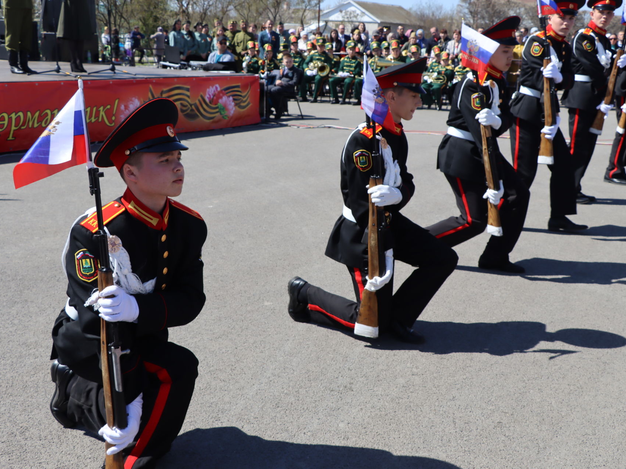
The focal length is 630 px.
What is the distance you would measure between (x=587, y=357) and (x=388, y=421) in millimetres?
1509

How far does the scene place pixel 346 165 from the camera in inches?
147

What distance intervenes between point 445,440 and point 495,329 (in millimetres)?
1422

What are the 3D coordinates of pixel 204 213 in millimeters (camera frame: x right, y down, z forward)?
(-1145, -226, 6692)

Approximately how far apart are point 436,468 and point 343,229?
1.61 metres

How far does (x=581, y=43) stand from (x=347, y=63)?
40.5 feet

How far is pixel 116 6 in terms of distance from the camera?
31.0 metres

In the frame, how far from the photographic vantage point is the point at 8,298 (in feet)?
14.3

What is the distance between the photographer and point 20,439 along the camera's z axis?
2.86 meters

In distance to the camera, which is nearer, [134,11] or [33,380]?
[33,380]

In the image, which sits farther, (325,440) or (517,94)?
(517,94)

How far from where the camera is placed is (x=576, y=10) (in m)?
5.92

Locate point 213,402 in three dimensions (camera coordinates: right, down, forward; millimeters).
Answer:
(-510, 861, 3247)

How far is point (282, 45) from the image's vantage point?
18.3 metres

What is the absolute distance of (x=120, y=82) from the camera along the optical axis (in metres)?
10.5

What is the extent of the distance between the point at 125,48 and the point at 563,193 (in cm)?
2825

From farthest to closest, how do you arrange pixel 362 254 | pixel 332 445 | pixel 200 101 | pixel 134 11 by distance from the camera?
pixel 134 11, pixel 200 101, pixel 362 254, pixel 332 445

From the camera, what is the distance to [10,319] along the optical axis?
404 cm

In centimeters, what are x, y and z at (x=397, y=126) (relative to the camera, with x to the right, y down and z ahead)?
(52, -67, 388)

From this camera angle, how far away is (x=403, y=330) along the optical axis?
3958mm

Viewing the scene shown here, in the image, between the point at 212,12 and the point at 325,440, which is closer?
the point at 325,440

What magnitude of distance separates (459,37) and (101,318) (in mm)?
22764

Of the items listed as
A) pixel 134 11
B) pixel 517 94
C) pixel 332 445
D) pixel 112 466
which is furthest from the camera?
pixel 134 11
